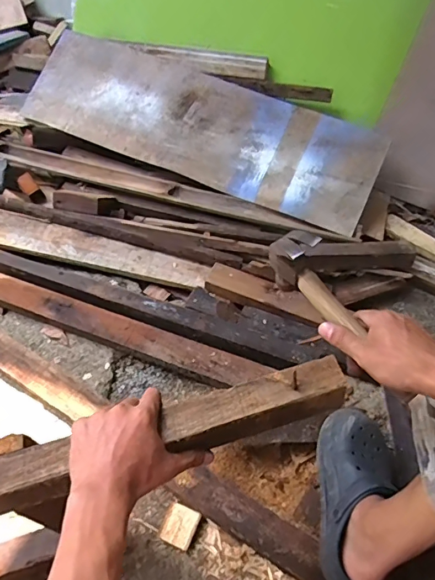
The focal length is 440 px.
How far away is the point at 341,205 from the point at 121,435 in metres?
0.811

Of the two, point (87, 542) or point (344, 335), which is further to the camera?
point (344, 335)

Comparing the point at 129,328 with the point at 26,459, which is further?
the point at 129,328

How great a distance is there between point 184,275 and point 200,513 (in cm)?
49.8

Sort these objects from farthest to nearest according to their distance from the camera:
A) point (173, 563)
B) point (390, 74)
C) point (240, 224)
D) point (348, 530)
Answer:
point (390, 74)
point (240, 224)
point (173, 563)
point (348, 530)

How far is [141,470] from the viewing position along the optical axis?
41.5 centimetres

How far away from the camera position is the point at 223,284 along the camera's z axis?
0.968 meters

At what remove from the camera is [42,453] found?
456mm

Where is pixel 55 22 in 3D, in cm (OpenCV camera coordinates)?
(-56.0, -92.4, 152.6)

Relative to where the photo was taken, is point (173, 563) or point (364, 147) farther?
point (364, 147)

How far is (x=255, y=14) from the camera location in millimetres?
1359

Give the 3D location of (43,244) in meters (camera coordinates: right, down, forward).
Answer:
(-0.414, -0.109, 1.053)

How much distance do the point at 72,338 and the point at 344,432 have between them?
58.0 cm

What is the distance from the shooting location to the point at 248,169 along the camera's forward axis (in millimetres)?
1089

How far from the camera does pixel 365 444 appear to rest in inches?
28.81

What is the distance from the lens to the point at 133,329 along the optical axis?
914mm

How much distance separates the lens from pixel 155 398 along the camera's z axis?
1.527ft

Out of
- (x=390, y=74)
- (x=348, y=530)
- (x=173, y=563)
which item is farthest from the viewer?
(x=390, y=74)

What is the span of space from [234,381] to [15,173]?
2.667ft

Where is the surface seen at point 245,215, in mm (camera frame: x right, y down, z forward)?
(68, -181, 1080)

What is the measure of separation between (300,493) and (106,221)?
0.727 m

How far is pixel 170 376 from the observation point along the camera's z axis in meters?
0.928

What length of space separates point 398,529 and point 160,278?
660mm
